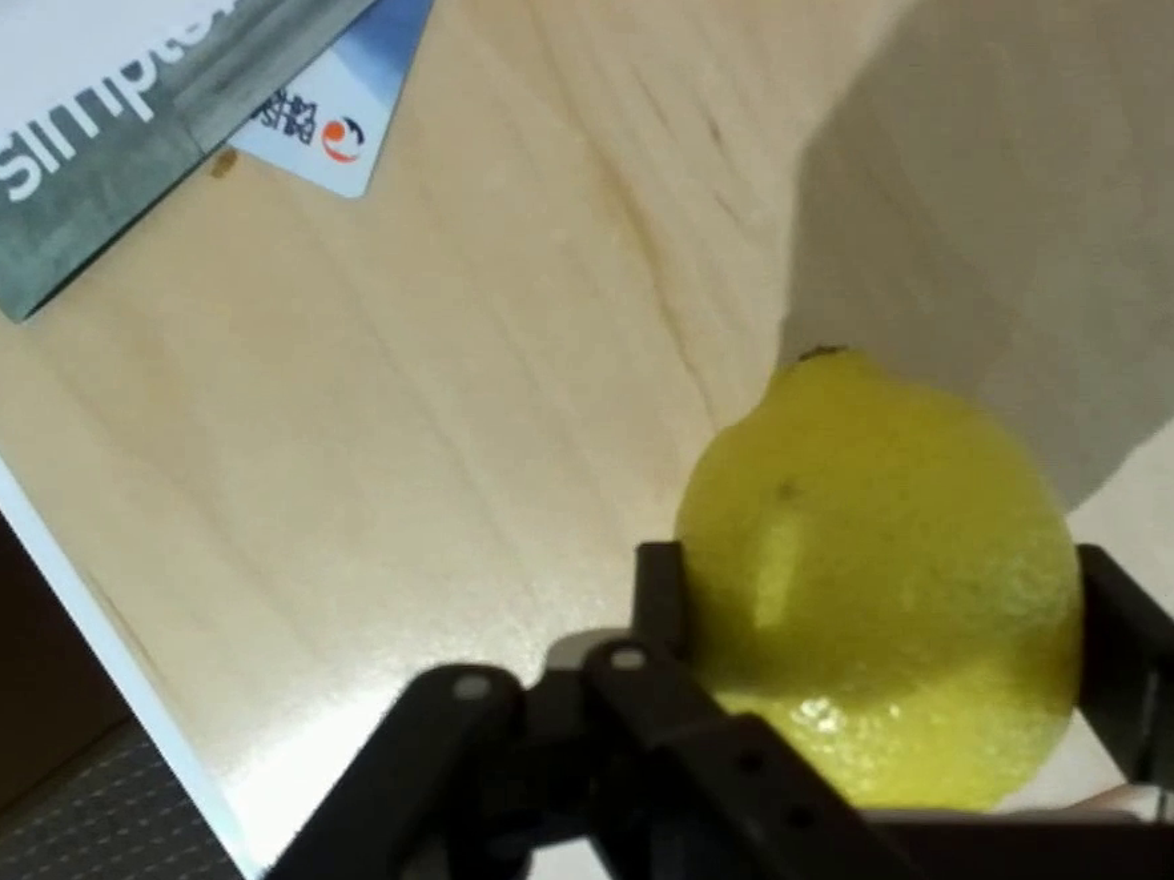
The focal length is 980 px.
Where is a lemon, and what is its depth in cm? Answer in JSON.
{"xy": [883, 567], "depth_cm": 13.3}
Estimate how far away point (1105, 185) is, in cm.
19.6
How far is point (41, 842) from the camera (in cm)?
108.8
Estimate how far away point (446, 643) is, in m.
0.222
